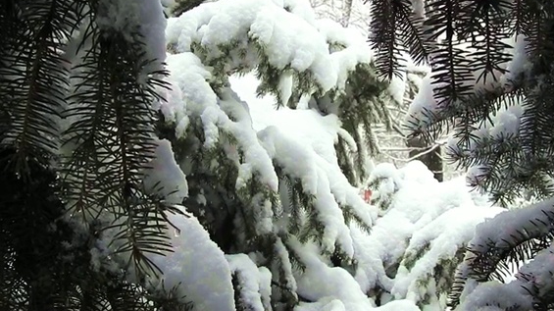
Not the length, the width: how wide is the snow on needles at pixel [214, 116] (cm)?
20.2 cm
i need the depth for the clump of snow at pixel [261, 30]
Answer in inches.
106.4 in
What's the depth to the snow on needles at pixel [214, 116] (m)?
2.560 m
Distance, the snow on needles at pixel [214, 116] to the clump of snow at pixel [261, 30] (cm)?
32.3 cm
